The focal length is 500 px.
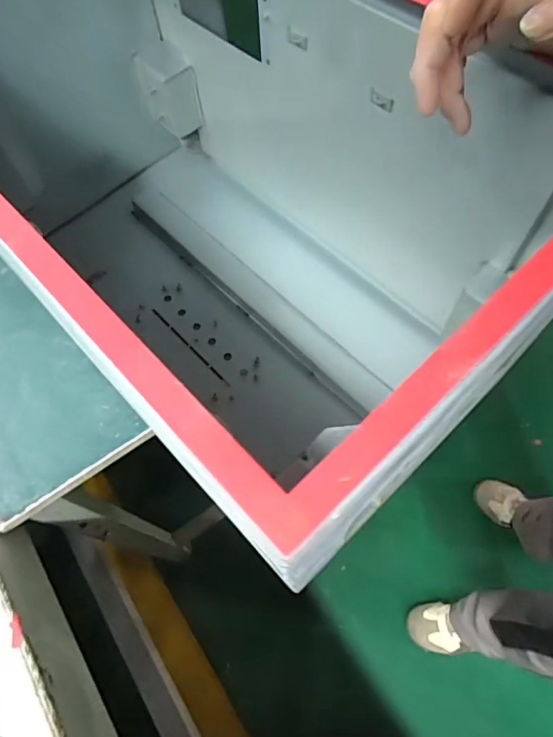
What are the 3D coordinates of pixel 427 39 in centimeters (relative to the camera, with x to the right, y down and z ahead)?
(7.7, -17.0, 25.4)

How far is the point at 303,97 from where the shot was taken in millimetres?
449

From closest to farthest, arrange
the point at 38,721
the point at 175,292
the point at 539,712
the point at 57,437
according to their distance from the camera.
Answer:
the point at 38,721
the point at 57,437
the point at 175,292
the point at 539,712

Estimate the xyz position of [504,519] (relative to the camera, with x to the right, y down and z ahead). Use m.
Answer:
(0.501, 0.330, 1.124)

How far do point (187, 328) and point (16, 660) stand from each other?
0.353 metres

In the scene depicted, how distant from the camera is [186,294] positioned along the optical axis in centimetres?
59.0

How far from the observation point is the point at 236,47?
466mm

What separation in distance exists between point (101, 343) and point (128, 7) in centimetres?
49.2

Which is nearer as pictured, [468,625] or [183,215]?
[183,215]

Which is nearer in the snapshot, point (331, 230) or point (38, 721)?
point (38, 721)

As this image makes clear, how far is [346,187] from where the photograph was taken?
1.665ft

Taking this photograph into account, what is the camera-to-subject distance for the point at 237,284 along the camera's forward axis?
1.904 feet

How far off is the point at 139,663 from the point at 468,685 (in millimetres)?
662

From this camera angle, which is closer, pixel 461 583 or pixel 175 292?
pixel 175 292

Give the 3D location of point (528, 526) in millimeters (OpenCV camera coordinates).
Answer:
(520, 324, 1056)

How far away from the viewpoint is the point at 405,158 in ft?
1.385

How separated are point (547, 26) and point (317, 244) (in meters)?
0.393

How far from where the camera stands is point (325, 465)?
7.49 inches

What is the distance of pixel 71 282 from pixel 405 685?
1.134 meters

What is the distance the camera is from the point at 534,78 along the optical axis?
0.969 ft

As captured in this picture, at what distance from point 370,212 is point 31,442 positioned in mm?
432

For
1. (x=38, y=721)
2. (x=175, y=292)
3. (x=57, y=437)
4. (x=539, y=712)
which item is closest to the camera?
(x=38, y=721)

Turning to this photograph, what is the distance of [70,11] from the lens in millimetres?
509
